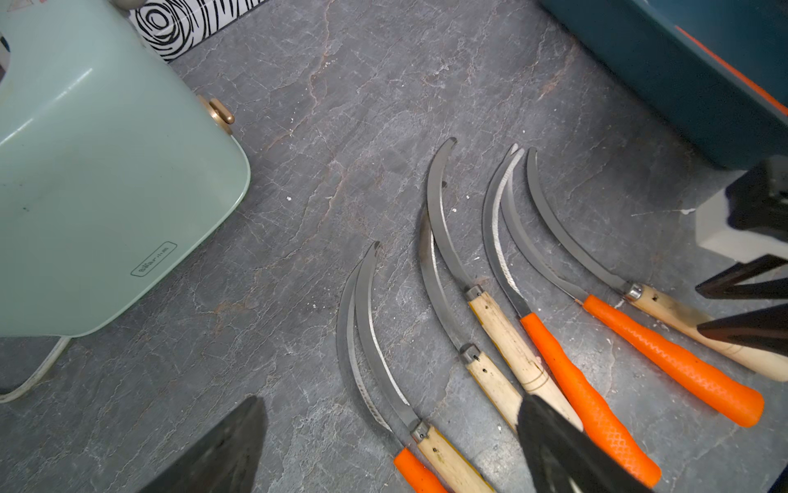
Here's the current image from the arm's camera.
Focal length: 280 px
- Would you disagree or agree with calling it a mistake to say the mint-green toaster at [124, 173] is left of the gripper from the camera's view?
(a) disagree
(b) agree
- (a)
- Should a hand pushing the wood-handled sickle at [652, 302] toward the gripper rest on its left side, camera's view?
(a) yes
(b) no
- (b)
- To line the wood-handled sickle at [652, 302] up vertically with the mint-green toaster at [124, 173] in the picture, must the wood-handled sickle at [652, 302] slide to the left?
(a) no
(b) yes
- (b)
- If the photo is trimmed a little at a time from the top, which of the wood-handled sickle at [652, 302] or the mint-green toaster at [124, 173] gets cut off first?
(a) the wood-handled sickle
(b) the mint-green toaster
- (b)
